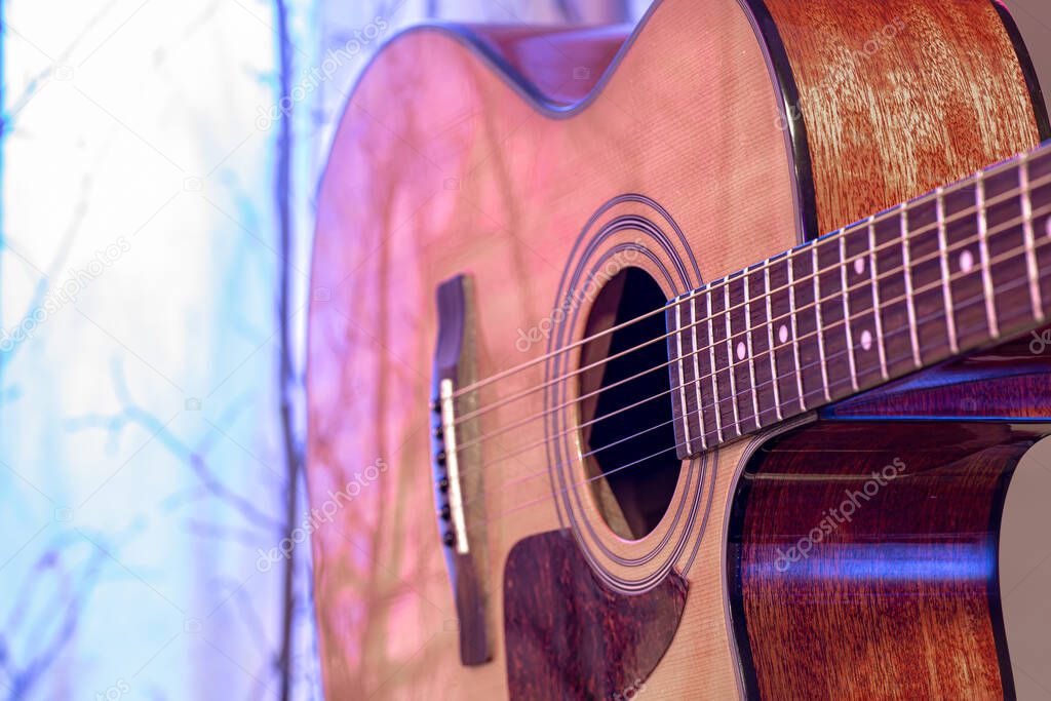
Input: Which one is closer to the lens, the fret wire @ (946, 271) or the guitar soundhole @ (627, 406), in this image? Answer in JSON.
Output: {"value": "fret wire"}
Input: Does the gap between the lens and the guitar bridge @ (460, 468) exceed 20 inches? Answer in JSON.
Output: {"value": true}
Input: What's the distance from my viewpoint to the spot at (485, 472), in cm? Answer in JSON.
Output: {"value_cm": 69.7}
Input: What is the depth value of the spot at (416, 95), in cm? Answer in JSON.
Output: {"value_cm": 78.1}
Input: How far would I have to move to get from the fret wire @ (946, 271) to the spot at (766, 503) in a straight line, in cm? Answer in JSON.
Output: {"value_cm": 11.2}
